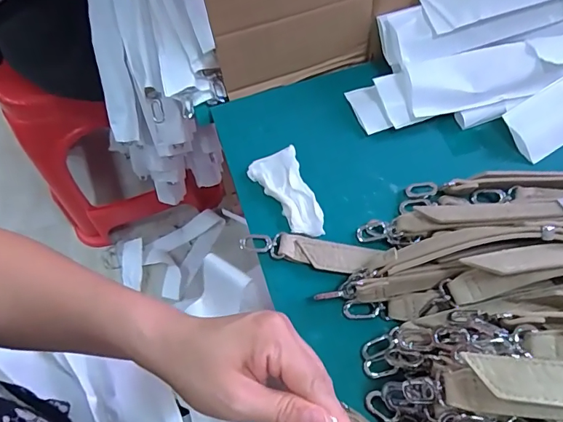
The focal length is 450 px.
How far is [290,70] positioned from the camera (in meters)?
0.489

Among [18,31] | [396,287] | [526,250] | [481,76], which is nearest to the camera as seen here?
[526,250]

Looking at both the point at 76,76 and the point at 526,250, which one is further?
the point at 76,76

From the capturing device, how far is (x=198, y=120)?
496 mm

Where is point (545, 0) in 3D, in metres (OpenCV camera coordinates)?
(0.258, -0.205, 0.440)

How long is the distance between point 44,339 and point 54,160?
73.1 centimetres

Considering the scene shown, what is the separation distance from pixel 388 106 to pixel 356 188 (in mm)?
102

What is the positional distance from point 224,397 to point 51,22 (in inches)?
25.61

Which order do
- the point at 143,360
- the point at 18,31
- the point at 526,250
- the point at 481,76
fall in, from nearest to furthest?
the point at 143,360 → the point at 526,250 → the point at 481,76 → the point at 18,31

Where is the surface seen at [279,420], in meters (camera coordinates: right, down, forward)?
(-0.001, 0.113, 0.238)

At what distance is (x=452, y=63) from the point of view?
1.477 feet

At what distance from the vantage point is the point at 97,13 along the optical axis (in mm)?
621

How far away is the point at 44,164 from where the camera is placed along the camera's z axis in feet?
3.220

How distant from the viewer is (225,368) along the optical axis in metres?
0.246

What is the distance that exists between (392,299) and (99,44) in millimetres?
545

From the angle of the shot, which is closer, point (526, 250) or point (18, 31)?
point (526, 250)

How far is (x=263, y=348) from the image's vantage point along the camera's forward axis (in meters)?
0.247

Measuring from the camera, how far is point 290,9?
1.443ft

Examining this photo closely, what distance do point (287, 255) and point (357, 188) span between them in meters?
0.099

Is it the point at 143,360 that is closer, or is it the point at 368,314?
the point at 143,360

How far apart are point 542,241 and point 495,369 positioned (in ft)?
0.411

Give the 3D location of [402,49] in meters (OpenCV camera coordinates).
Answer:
(0.122, -0.162, 0.454)

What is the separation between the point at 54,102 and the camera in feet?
2.810
